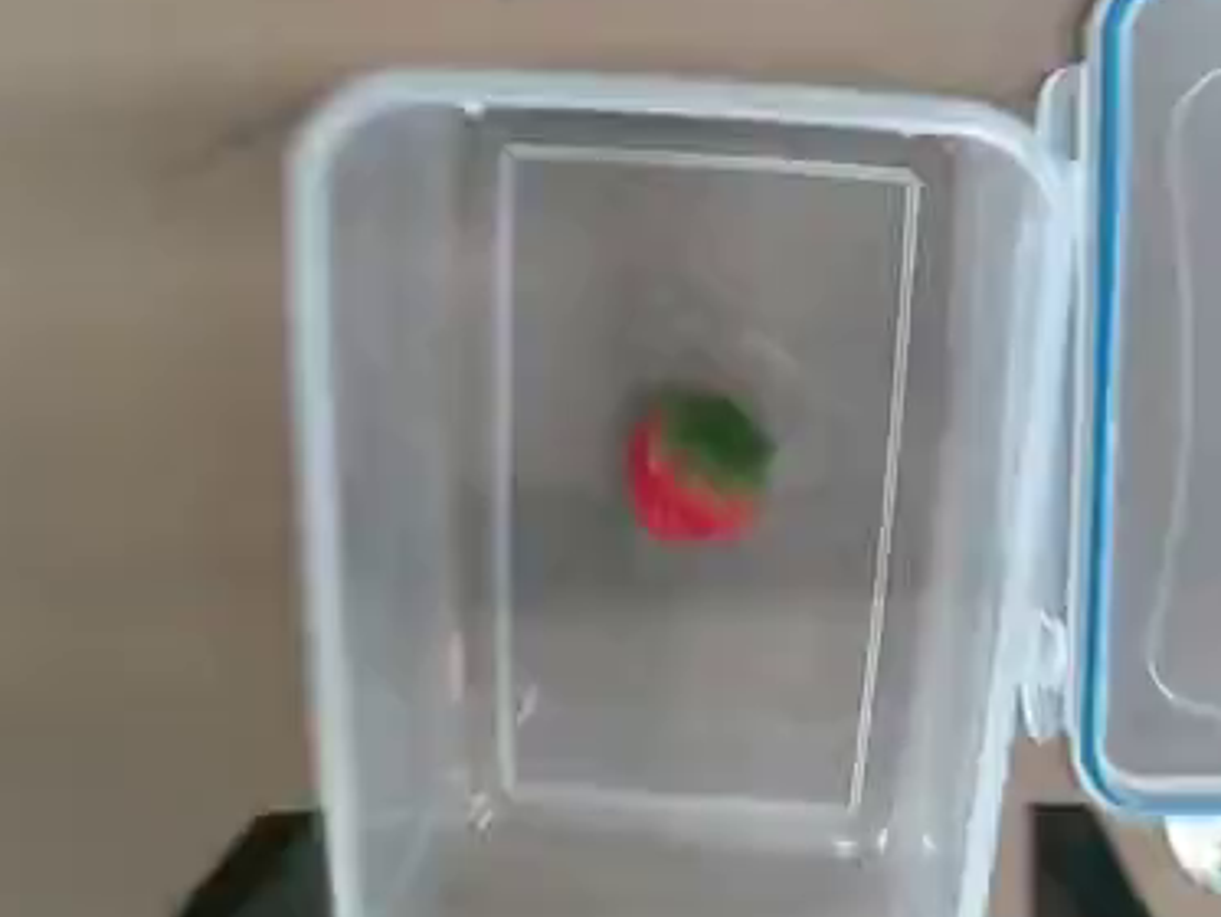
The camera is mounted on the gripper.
Q1. Does the tiny dark red strawberry measure wider than 7 cm across? Answer yes or no.
A1. No.

